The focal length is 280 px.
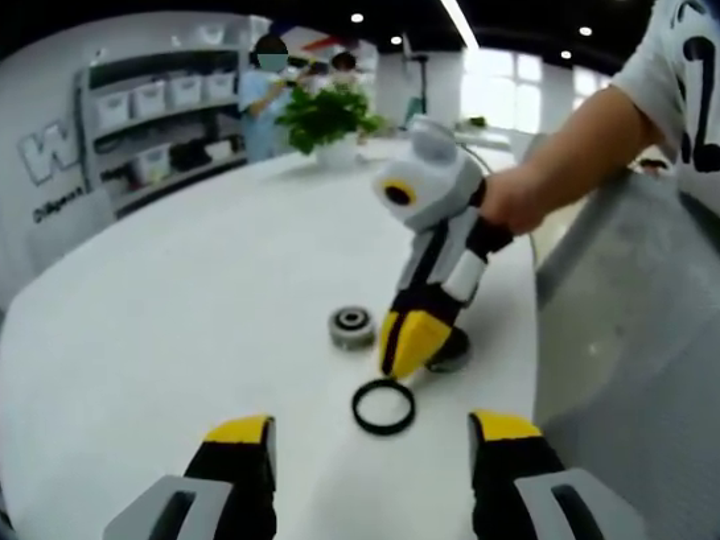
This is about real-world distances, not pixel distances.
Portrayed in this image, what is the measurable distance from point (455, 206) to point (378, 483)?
8.03 inches

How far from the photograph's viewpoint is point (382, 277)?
1.087 feet

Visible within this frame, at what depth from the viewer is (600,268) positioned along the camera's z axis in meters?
0.23

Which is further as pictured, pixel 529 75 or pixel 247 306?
pixel 529 75

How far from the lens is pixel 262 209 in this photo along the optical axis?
0.59 meters

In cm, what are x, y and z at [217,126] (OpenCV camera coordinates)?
(-144.2, -147.8, 230.4)

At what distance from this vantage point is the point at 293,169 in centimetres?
100.2

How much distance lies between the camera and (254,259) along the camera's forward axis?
0.39 metres

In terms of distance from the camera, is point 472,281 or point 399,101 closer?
point 472,281

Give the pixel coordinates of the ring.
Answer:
[385,407]

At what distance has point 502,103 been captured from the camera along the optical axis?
3.73m

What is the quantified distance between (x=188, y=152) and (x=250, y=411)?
100.93 inches

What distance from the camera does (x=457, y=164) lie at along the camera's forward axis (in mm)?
196

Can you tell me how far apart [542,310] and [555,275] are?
5.2 cm

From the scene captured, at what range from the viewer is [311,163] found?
111.2cm

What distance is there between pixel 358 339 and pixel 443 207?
0.13 metres

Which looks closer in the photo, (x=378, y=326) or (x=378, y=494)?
(x=378, y=494)

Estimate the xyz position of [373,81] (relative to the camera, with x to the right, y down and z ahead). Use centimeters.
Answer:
(20.9, -326.1, 402.7)
